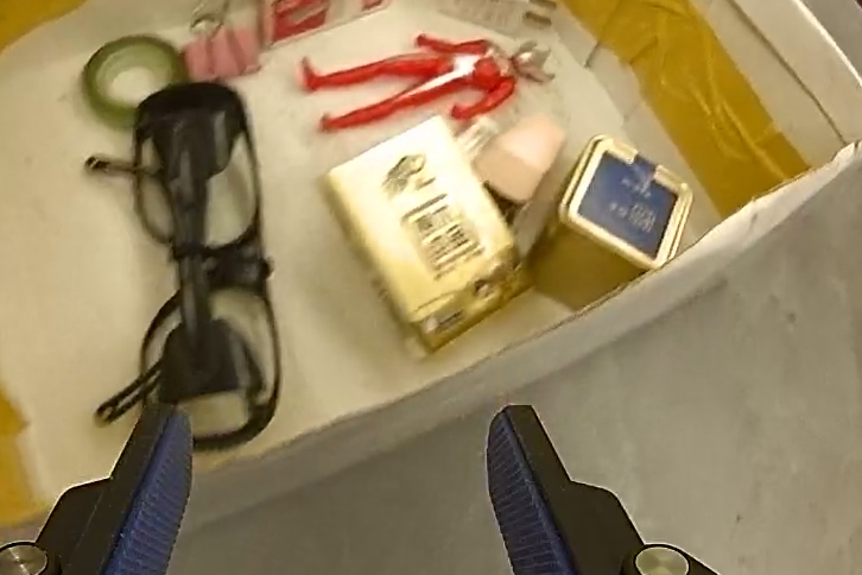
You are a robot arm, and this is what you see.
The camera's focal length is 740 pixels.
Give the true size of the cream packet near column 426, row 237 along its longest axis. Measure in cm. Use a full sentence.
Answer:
Measured end to end, the cream packet near column 426, row 237 is approximately 7.2 cm.
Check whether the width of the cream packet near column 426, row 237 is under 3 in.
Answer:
yes
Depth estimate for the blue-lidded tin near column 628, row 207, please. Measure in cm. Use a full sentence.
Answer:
Measured from the camera, the blue-lidded tin near column 628, row 207 is 23.5 cm away.
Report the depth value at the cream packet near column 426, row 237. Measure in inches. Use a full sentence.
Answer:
The range from the camera to the cream packet near column 426, row 237 is 9.5 in.
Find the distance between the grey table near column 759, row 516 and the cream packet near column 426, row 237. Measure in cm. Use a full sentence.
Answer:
The segment joining the grey table near column 759, row 516 and the cream packet near column 426, row 237 has a length of 18.7 cm.
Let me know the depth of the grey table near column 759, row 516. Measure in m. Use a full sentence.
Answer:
Measured from the camera, the grey table near column 759, row 516 is 0.250 m away.
